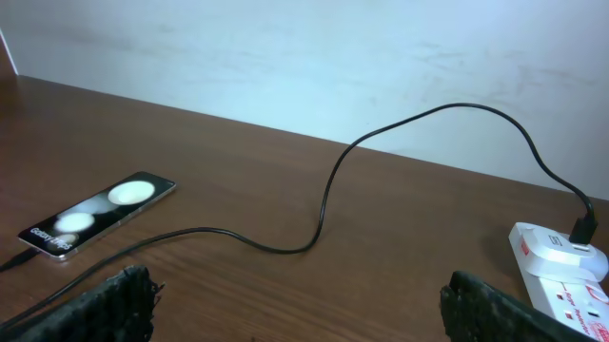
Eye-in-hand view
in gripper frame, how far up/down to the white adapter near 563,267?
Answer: down by 5.5 inches
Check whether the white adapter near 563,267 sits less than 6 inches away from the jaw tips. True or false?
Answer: false
